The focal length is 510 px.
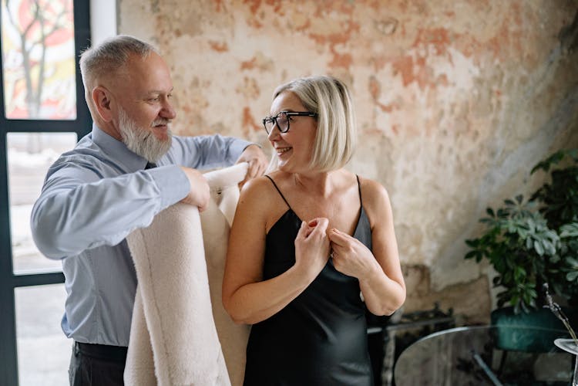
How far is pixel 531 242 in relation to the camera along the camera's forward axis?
9.11 ft

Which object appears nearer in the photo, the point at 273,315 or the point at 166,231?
the point at 166,231

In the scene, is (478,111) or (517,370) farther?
(478,111)

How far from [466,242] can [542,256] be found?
0.43 meters

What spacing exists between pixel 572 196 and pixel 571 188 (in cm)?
5

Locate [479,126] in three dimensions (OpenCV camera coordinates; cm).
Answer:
(122, -43, 325)

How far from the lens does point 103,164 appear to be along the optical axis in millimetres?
1415

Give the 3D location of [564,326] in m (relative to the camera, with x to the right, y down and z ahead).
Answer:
(1.52, 0.73, 2.79)

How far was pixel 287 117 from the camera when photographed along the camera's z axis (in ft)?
4.87

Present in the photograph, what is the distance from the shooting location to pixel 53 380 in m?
2.69

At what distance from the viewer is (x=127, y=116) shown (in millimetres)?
1411

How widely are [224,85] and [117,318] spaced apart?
146 centimetres

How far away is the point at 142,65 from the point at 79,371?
2.94ft

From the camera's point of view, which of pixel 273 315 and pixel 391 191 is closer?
pixel 273 315

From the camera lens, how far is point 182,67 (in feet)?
7.98

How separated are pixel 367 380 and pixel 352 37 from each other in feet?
6.16

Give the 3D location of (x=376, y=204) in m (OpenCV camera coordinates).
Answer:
(0.28, 0.04, 1.62)

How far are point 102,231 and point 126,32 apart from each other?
5.00ft

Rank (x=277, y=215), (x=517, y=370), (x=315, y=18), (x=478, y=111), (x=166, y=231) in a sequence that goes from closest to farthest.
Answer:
(x=166, y=231) → (x=277, y=215) → (x=517, y=370) → (x=315, y=18) → (x=478, y=111)

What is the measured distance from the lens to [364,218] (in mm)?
1603

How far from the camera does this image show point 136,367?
124cm

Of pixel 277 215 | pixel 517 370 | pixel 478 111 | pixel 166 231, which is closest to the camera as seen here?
pixel 166 231

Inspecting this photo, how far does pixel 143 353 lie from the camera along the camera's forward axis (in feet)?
4.06
